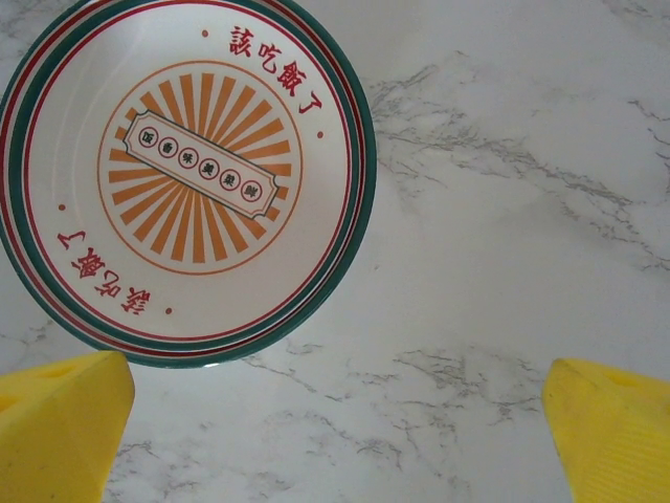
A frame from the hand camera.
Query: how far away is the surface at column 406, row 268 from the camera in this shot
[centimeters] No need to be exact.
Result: 22 centimeters or so.
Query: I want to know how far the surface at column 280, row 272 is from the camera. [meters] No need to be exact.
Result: 0.20 meters.
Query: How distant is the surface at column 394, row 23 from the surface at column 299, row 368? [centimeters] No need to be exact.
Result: About 20 centimeters.
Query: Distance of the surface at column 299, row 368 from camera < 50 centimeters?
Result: Yes.
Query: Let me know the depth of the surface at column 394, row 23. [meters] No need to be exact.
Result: Approximately 0.23 meters.
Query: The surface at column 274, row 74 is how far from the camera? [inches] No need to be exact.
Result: Its depth is about 8 inches.
